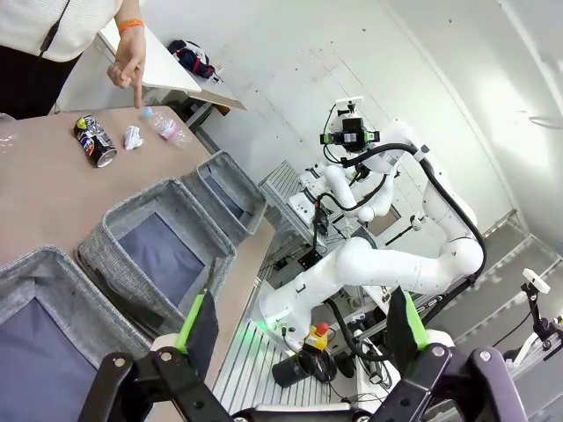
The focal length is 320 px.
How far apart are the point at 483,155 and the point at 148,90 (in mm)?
3514

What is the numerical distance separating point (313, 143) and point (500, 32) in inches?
93.83

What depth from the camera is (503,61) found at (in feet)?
5.555

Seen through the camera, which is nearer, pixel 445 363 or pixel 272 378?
pixel 445 363

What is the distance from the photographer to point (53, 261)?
31.5 cm

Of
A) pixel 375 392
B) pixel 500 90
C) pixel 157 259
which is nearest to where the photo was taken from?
pixel 157 259

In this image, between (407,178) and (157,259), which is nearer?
(157,259)

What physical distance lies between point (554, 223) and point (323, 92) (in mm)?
2849

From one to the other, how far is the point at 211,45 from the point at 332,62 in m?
1.378

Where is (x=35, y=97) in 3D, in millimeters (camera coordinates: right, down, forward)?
(-551, -265, 512)

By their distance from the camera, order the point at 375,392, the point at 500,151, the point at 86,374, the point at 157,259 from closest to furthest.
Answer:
the point at 86,374 < the point at 157,259 < the point at 375,392 < the point at 500,151

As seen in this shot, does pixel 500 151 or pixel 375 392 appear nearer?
pixel 375 392

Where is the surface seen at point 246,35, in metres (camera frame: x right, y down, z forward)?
(-0.446, -2.089, 3.247)

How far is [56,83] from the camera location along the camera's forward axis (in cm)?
54.4

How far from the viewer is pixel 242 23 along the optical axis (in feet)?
10.486

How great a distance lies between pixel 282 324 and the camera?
0.959 m

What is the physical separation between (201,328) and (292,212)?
1.904 meters

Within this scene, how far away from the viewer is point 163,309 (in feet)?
1.360

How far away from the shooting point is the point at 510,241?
3.142 meters

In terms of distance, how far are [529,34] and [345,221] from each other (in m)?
1.962

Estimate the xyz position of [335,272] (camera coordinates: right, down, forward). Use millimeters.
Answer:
(146, 163, 916)

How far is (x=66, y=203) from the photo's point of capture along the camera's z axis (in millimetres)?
450

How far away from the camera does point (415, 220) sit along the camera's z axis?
301.2 centimetres
